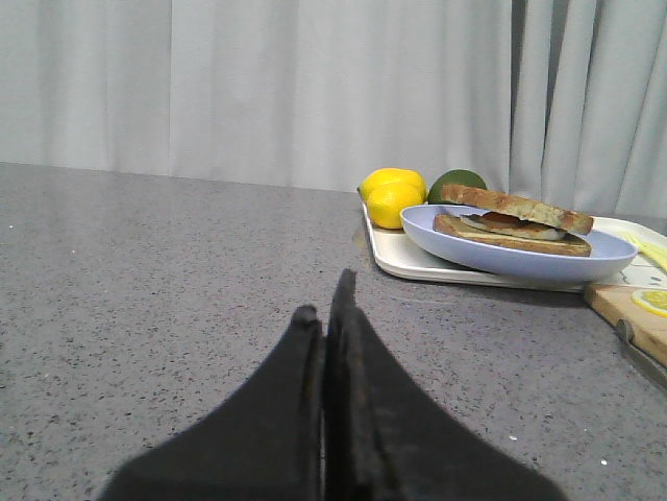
<question>The surface at [188, 329] or the surface at [648, 260], which one's closer?</question>
<answer>The closer one is the surface at [188, 329].</answer>
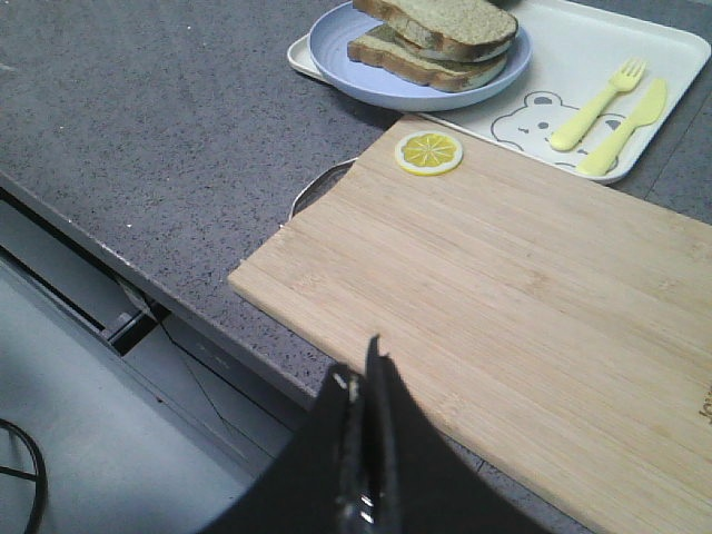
<question>The surface at [487, 388] or the surface at [367, 287], which one's closer?</question>
<answer>The closer one is the surface at [487, 388].</answer>
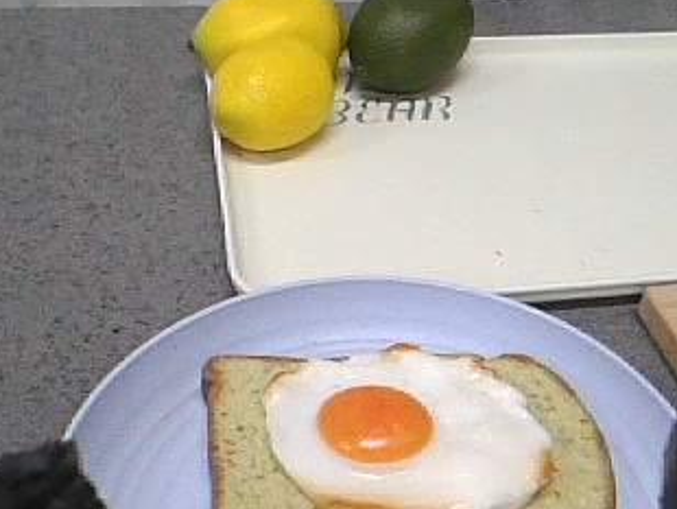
<question>The surface at [627, 389] or the surface at [413, 169], which one's closer?</question>
<answer>The closer one is the surface at [627, 389].</answer>
